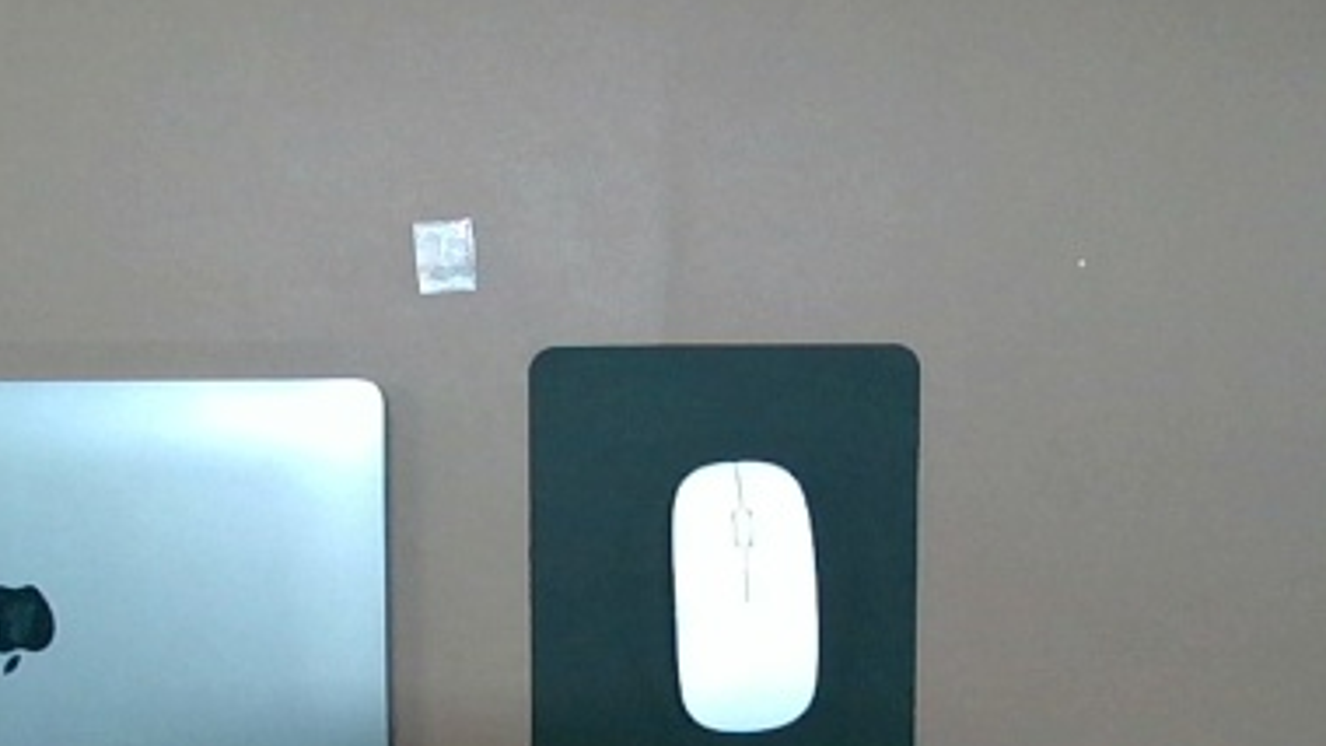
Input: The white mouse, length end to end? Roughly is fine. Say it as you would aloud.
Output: One hundred twelve millimetres
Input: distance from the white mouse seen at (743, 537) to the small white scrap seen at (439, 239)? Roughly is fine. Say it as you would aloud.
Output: One hundred seventy-seven millimetres
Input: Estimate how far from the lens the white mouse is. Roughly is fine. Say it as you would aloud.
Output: Five hundred sixty-eight millimetres
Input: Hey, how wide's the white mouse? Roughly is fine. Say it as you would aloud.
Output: Fifty-nine millimetres
